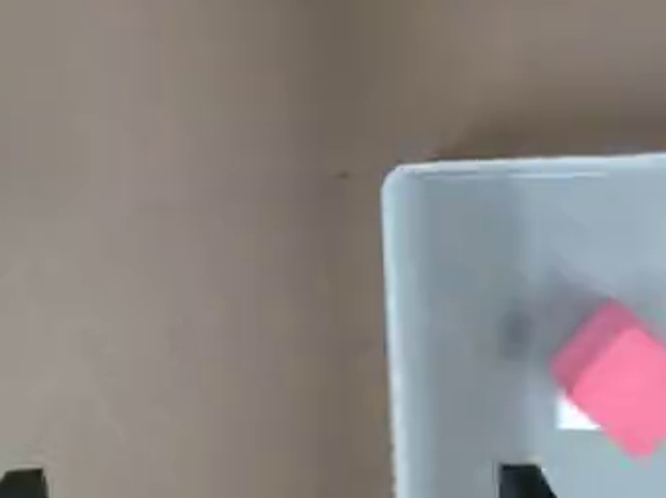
The point at (560, 277) is at a depth of 497 millimetres.
The camera depth at the point at (301, 402) is 539 millimetres.
By my estimate, the point at (479, 97) is 485 millimetres from the camera.
The depth of the point at (279, 168) is 511 millimetres.
The point at (481, 398) lies at a distance from the point at (665, 273) of about 143 millimetres.
